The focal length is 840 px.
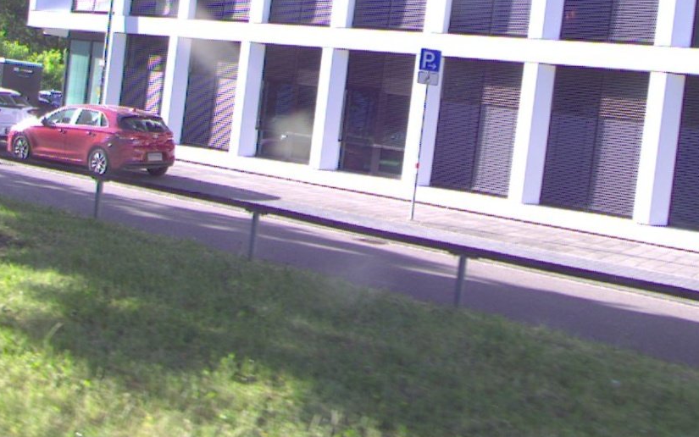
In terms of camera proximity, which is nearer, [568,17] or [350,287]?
[350,287]

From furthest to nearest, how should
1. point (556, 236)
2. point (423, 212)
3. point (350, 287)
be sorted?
point (423, 212) → point (556, 236) → point (350, 287)

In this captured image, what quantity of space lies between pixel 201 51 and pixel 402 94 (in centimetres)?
676

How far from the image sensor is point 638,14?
1642cm

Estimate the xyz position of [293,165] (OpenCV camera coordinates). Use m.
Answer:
(-1.41, -1.34, 21.62)

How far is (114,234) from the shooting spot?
9.71 meters

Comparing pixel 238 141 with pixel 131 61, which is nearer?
pixel 238 141

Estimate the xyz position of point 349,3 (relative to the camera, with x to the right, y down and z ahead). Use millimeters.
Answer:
(14, -5052, 20154)

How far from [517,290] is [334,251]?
2.69 metres

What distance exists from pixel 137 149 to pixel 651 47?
35.8 feet

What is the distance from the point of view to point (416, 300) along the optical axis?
8.66m

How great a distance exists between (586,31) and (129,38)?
14085mm

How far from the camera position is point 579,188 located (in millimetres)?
17266

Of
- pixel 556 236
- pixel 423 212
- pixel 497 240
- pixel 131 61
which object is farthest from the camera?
pixel 131 61

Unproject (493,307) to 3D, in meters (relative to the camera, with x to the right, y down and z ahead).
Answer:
(1.55, 0.91, 8.99)

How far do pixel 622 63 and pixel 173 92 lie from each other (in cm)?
1265

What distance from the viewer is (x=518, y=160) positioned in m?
17.7

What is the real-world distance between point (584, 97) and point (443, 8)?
3861 millimetres

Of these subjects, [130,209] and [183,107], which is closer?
[130,209]

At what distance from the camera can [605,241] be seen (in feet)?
53.4

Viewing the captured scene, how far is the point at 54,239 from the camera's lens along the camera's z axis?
8.82 metres

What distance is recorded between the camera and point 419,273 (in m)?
10.9

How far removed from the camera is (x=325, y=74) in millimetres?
20501
